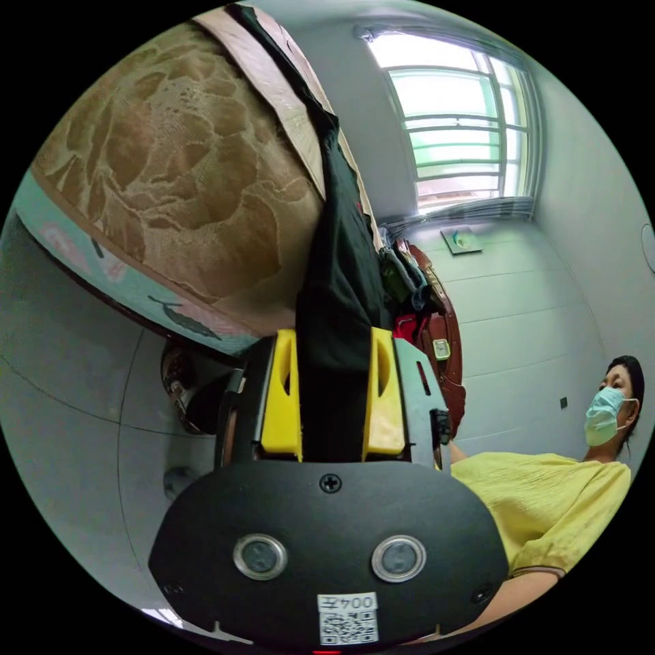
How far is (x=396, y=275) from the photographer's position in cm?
134.6

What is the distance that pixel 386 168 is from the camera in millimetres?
2159

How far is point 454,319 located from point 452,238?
1.76m

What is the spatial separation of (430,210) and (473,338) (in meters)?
2.43

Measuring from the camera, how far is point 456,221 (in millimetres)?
2714

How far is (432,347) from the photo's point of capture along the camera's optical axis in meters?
1.88

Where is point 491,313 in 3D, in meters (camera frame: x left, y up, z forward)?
(-2.130, 0.277, 2.006)

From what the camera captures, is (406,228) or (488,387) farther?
(406,228)

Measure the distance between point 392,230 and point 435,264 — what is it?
99.1cm

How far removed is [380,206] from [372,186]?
40.2 centimetres

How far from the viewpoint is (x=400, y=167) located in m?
2.11

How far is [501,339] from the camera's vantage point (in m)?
1.84

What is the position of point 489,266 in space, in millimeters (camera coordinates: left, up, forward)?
(-2447, 1043, 2245)

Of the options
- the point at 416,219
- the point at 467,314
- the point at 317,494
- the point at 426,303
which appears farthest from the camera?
the point at 416,219

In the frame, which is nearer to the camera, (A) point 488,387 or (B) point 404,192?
(A) point 488,387

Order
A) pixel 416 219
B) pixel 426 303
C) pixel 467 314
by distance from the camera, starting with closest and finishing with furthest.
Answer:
pixel 426 303 < pixel 467 314 < pixel 416 219

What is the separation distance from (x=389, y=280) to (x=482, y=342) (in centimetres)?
161.4

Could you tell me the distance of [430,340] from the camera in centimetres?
190.4

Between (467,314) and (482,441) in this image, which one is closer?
(482,441)

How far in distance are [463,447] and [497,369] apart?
38.79 inches

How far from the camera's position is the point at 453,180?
89.31 inches

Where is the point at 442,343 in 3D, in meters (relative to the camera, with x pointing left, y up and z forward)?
(-1.219, -0.096, 1.885)

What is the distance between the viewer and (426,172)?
222.1 cm
